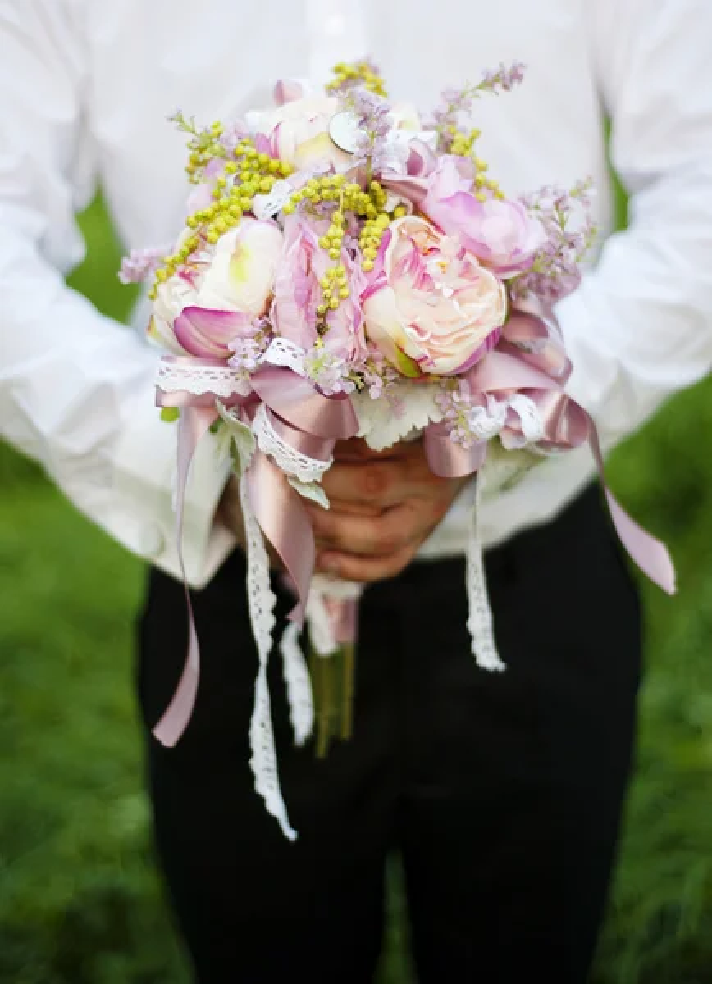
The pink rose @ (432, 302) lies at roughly 1.1 meters from the camera.
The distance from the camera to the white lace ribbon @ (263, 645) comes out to 1.2 meters.
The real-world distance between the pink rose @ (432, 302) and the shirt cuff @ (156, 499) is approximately 0.3 meters.
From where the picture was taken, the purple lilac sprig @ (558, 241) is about 1.2 meters away.
